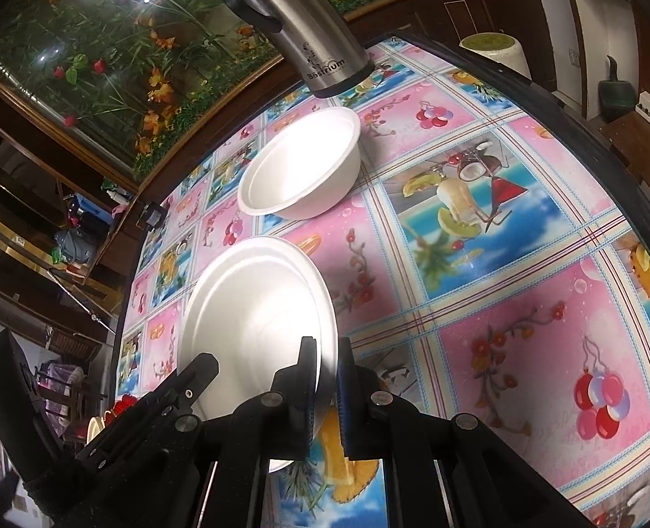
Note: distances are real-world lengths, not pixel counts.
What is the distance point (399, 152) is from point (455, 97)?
0.357 ft

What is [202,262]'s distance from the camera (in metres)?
0.38

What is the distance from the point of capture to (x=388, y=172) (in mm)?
254

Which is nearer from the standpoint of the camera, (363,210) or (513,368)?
(513,368)

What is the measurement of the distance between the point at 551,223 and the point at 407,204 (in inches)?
4.77

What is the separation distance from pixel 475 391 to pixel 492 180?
160 millimetres

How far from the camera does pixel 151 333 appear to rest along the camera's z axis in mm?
389

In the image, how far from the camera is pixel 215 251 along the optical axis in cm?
36.9

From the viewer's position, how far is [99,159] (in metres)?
1.08

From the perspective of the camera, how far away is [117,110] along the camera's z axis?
37.80 inches

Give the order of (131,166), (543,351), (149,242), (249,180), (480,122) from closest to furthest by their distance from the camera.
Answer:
(543,351), (480,122), (249,180), (149,242), (131,166)

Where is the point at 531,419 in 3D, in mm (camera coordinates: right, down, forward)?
(118, 87, 107)

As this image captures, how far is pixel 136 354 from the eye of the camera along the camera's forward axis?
0.40 m

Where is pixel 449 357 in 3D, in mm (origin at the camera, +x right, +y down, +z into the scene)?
(78, 58, 155)

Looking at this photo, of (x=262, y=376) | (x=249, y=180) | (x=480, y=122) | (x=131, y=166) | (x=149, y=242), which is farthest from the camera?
(x=131, y=166)

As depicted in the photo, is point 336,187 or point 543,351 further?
point 336,187

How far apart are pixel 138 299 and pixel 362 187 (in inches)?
20.08

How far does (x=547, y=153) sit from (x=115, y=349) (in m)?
0.79

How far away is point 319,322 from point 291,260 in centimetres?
3.8

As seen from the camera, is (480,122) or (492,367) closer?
(492,367)

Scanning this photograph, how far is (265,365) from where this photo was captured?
6.74 inches

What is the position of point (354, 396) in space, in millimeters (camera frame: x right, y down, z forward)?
(9, 40, 78)

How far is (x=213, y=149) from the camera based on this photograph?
0.60m
